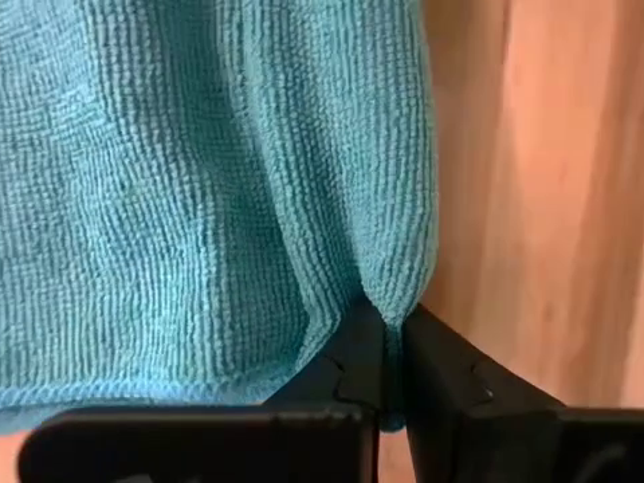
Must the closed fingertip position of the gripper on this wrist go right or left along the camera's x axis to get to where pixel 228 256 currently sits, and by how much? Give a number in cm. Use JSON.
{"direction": "left", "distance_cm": 4.2}

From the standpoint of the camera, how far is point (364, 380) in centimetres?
6.4

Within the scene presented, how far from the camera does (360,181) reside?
10.2 cm

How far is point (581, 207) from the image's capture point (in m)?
0.11

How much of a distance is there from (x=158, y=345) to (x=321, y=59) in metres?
0.08

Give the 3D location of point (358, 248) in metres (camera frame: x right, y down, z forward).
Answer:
(0.009, 0.002, 0.104)

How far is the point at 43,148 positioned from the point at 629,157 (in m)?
0.15

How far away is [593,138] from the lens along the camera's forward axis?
112mm

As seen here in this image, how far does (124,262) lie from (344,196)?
0.196ft

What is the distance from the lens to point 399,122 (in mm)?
98

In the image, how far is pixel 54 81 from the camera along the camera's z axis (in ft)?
0.36

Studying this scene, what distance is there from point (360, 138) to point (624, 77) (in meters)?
0.08

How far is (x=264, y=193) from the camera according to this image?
11.4 cm

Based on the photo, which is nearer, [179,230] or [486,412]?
[486,412]

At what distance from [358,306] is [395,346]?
14mm

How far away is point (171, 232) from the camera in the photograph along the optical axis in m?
0.11

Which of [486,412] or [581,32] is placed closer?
[486,412]

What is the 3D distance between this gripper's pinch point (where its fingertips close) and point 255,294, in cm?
3.6

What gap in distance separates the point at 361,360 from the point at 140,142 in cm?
7.4

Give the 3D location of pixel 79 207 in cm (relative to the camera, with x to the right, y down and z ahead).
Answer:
(-6.2, -0.9, 11.6)

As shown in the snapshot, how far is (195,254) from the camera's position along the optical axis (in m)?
0.11

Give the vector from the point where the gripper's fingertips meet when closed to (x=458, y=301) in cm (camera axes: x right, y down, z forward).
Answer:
(1.9, -0.4, 0.9)

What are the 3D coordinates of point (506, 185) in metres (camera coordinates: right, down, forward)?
(0.050, -0.015, 0.114)
